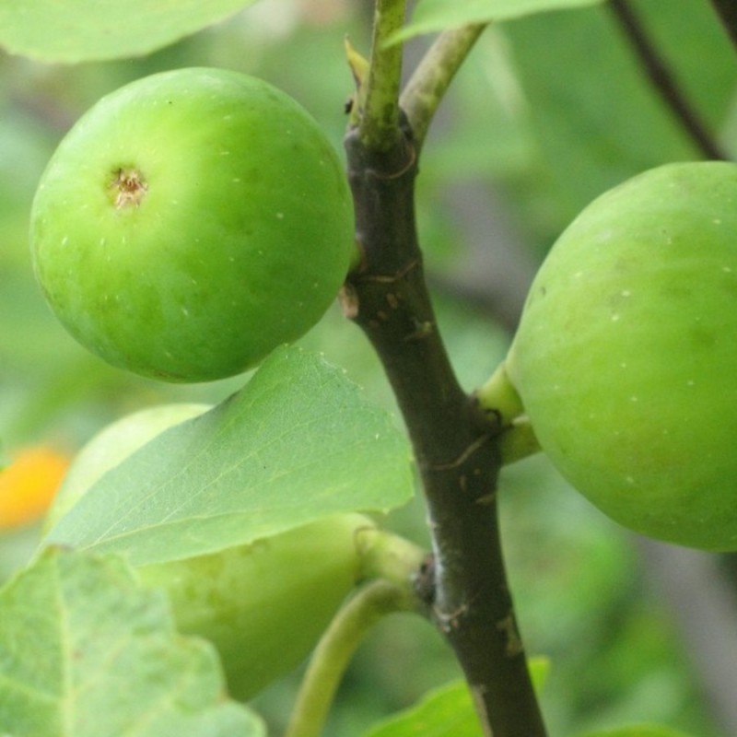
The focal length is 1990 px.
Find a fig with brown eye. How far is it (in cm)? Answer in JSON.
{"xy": [191, 226], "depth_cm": 24.8}
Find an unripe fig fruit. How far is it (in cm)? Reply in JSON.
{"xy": [237, 579], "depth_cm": 29.8}
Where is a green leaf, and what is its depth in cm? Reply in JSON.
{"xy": [247, 467], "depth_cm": 24.7}
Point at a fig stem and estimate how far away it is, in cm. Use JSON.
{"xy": [436, 76], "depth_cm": 28.8}
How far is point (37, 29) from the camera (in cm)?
23.5
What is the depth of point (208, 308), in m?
0.251
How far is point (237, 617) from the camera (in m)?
0.298
